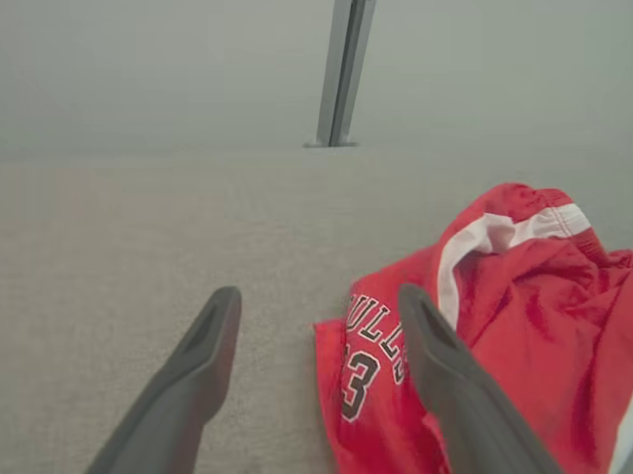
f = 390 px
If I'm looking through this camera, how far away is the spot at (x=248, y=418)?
approx. 18.1 centimetres
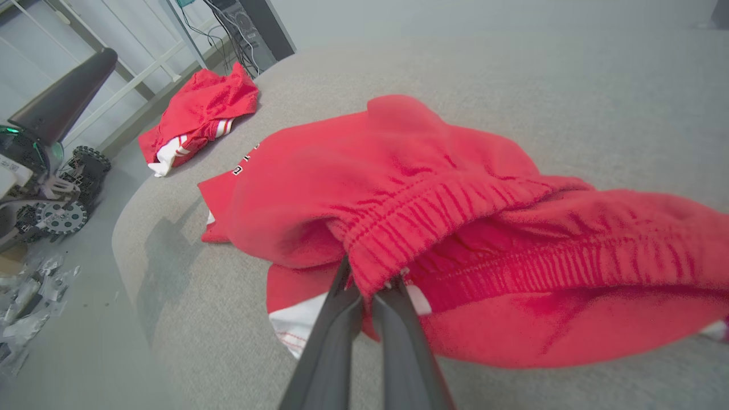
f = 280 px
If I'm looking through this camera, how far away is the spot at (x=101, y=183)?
approx. 168.4 centimetres
